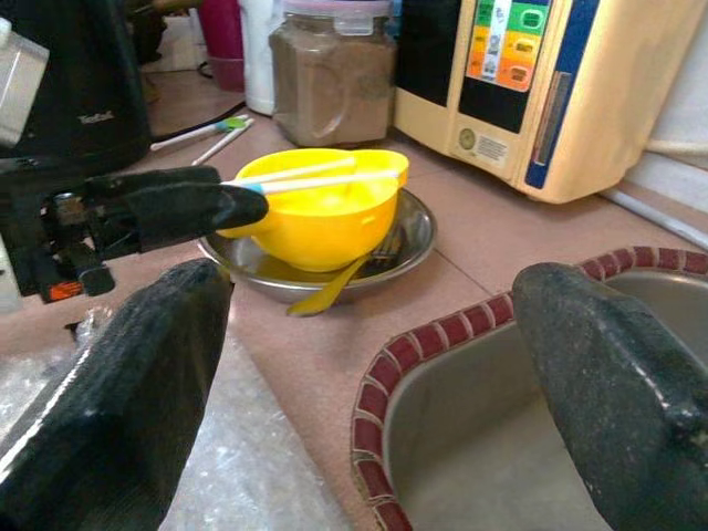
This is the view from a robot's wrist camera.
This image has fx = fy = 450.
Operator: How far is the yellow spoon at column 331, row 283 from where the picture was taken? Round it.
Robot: approximately 24 cm
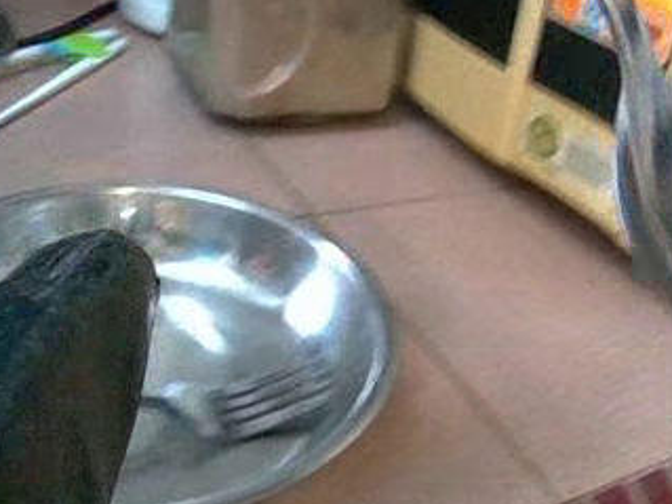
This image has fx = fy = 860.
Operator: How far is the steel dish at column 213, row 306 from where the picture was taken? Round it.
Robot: approximately 30 cm
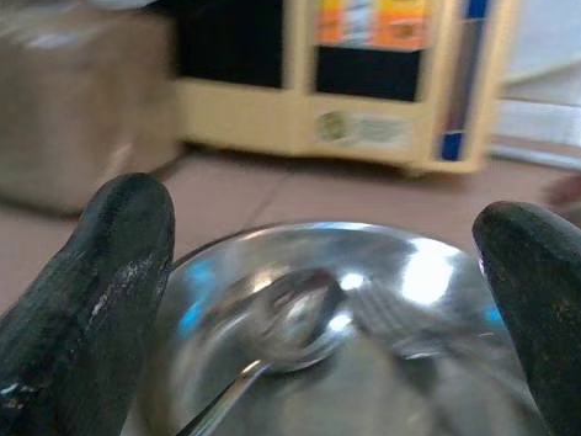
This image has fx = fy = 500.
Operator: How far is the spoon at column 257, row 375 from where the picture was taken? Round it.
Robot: approximately 20 cm
